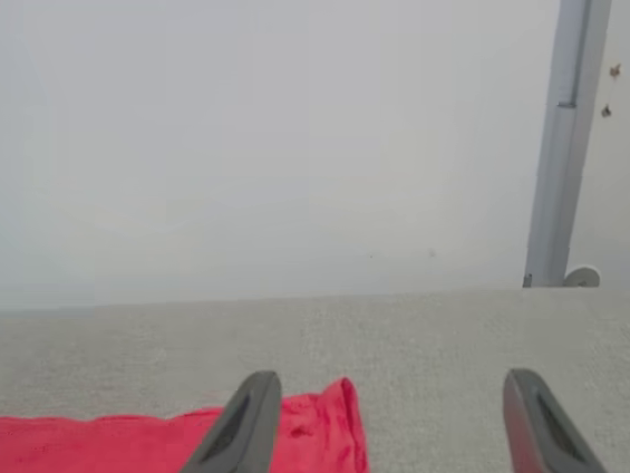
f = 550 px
**How much distance separates the camera from the surface at (270, 121)? Give it in centimetres.**
51.9

**does the camera sit more than 140 centimetres from the surface at (186, 200)
Answer yes or no.**
No.

**Which object, the surface at (417, 272) or the surface at (443, 107), has more distance to the camera?**
surface at (417, 272)

**Distance of the surface at (13, 229) from the lens? Give it in centimetres.**
57.7

**Distance between the surface at (417, 272) and the surface at (49, 12) please
Give it in centimetres.**
40.2

**Give me the depth of the surface at (236, 176). Give it in centimetres.**
54.5

**Say the depth of the surface at (49, 12). Give it in centimetres.**
48.0

**The surface at (270, 121) from the surface at (236, 176), distance? Give it in centimetres.**
6.4

